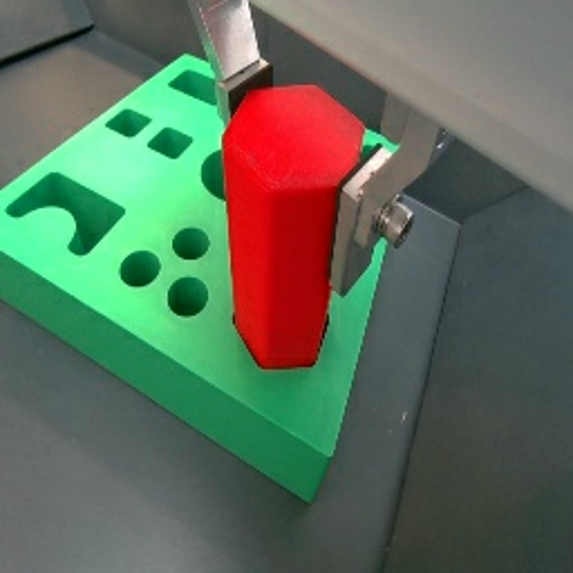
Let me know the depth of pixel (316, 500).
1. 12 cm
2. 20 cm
2. 20 cm
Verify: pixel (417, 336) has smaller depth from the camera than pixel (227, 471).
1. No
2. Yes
1. No
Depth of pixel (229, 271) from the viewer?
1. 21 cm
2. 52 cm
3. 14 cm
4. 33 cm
1. 21 cm
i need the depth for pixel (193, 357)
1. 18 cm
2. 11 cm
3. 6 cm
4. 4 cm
1. 18 cm
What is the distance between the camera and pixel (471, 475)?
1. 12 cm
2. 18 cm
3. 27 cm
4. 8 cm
2. 18 cm
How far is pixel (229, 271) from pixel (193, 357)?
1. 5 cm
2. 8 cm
1. 5 cm
